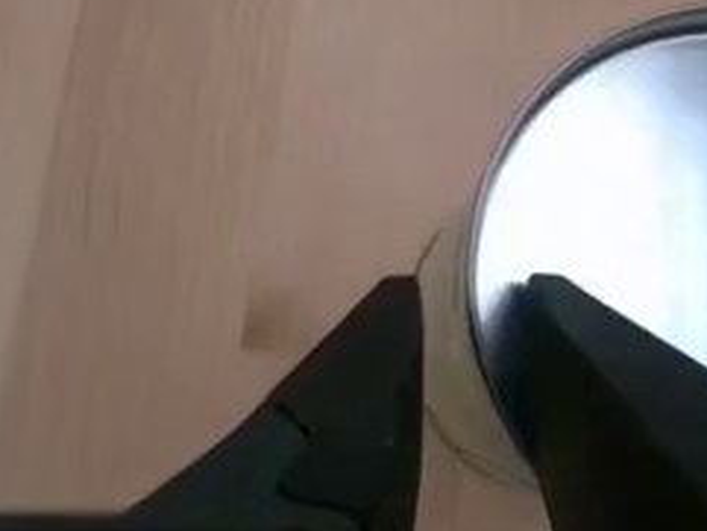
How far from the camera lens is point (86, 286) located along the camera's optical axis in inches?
7.68

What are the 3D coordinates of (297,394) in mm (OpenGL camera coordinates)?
(-4, -10, -76)

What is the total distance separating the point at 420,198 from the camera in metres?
0.199

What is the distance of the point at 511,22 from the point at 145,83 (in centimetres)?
8.1

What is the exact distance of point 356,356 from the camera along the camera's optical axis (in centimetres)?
8.4

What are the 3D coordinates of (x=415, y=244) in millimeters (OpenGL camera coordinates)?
(13, 5, -198)

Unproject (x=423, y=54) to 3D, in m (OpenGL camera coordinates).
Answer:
(0.016, 0.046, -0.202)

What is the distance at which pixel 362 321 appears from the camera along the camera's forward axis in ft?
0.304

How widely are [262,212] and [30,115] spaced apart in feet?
0.174

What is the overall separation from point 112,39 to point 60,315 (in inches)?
2.33

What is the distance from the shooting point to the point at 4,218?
0.644 ft

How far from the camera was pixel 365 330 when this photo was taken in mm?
90

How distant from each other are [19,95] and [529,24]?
111mm

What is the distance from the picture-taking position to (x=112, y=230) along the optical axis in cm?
19.6

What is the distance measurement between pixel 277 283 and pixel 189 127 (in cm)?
3.8

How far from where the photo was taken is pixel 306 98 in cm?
20.0

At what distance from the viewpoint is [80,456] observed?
192mm
